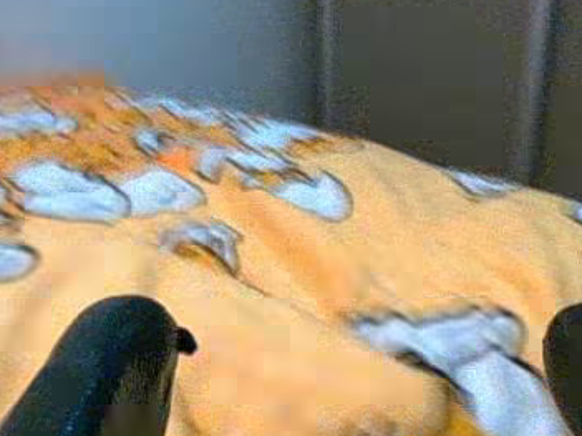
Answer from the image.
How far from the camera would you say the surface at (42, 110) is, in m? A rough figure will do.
1.15
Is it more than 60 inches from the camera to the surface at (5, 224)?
no
